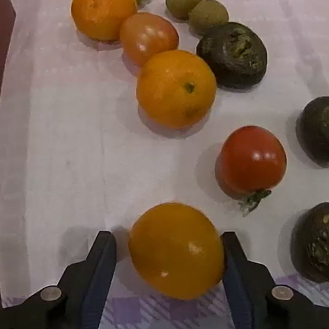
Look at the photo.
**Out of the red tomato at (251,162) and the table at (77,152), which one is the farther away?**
The table

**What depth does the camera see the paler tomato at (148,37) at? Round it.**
13 cm

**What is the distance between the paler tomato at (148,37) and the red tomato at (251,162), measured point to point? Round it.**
8 cm

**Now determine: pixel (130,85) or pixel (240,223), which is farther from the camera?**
Pixel (130,85)

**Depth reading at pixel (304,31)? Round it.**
18 cm

